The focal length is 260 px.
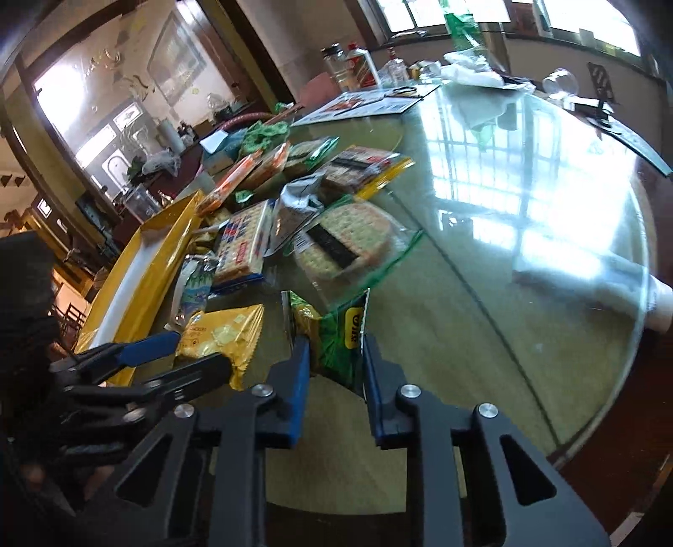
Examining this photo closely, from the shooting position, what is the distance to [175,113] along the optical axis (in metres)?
1.17

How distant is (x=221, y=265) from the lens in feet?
0.75

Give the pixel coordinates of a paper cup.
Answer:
(660, 303)

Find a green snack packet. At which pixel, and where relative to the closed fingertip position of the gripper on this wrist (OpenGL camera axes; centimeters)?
[336, 332], offset (0.0, 1.3, 1.9)

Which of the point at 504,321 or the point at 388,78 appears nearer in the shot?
the point at 504,321

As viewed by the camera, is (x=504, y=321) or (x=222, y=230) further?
(x=222, y=230)

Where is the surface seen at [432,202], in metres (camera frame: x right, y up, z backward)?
(0.098, 0.074, -0.238)

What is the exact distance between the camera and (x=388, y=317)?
0.19m

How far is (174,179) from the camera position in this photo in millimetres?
1223

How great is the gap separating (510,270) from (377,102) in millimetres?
480

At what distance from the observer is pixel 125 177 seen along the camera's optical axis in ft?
3.71

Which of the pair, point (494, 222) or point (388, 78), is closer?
point (494, 222)

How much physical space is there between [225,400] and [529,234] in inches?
11.67

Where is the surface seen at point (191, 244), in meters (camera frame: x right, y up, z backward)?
(-0.155, 0.036, -0.250)

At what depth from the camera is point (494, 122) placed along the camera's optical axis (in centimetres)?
27.3

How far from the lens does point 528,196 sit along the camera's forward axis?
0.617 ft

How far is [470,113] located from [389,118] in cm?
14.1

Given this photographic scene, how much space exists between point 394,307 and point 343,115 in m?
0.46

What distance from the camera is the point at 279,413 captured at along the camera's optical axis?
7.1 centimetres
